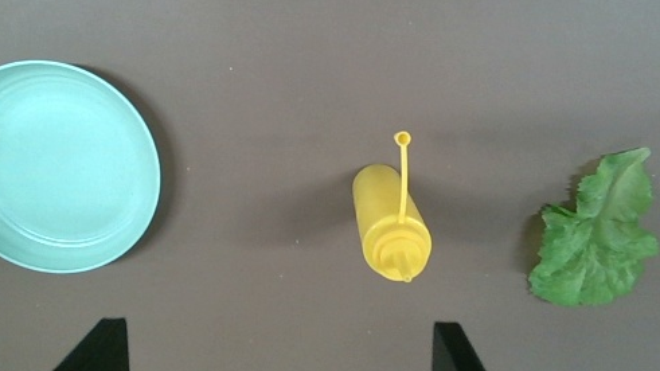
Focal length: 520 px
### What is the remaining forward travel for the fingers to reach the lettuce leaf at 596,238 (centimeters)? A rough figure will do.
33 cm

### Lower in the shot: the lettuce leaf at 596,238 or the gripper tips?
the gripper tips

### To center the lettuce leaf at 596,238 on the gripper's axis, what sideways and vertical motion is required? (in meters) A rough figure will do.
0.28 m to the right, 0.07 m down

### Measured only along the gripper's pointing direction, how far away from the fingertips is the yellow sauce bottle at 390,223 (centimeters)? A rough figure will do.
19 cm

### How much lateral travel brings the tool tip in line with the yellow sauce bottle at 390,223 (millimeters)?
61 mm to the right

